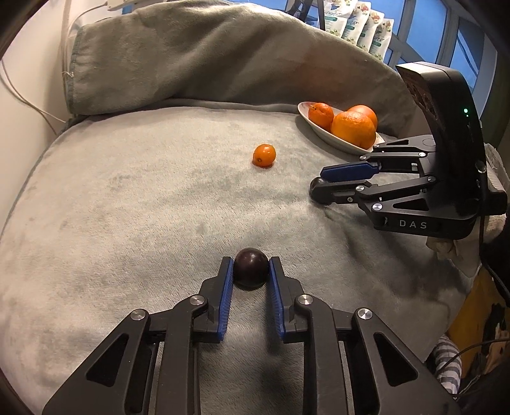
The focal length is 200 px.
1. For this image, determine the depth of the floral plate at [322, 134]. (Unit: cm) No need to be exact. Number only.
26
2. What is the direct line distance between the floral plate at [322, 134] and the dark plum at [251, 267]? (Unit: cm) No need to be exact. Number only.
24
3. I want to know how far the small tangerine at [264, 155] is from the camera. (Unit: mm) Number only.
197
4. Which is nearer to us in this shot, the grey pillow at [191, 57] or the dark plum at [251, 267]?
dark plum
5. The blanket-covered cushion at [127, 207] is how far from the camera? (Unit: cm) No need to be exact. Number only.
14
